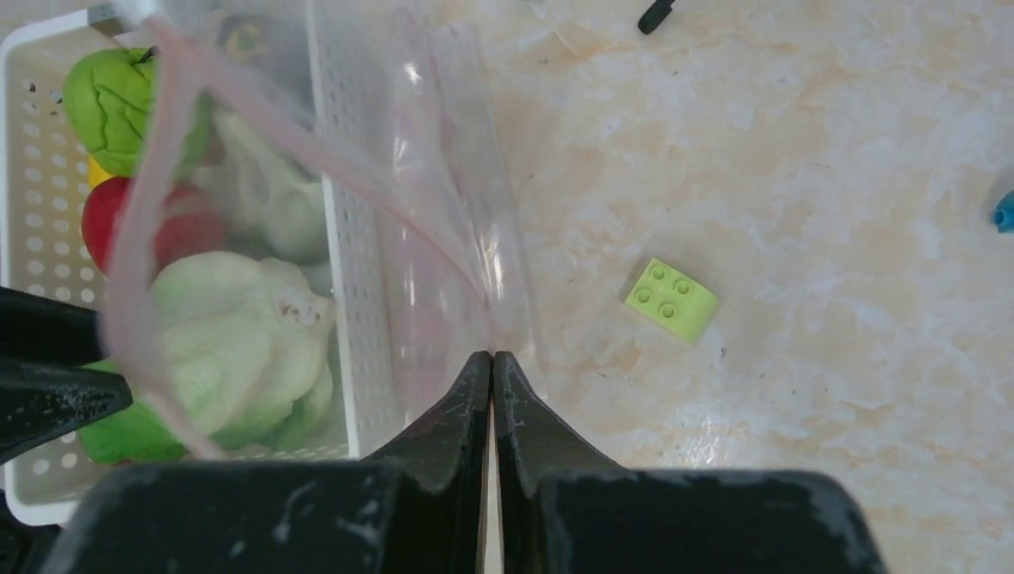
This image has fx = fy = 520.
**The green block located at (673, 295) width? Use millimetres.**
Around 32 millimetres

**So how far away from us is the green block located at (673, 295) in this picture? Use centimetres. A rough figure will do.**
Around 30 centimetres

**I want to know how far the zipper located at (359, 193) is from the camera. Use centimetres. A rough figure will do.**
Around 32 centimetres

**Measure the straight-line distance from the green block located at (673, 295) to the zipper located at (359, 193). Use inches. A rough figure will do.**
Around 8 inches

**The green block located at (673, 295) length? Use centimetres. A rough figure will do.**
Around 5 centimetres

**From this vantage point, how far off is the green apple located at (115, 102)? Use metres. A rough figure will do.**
Around 0.26 metres

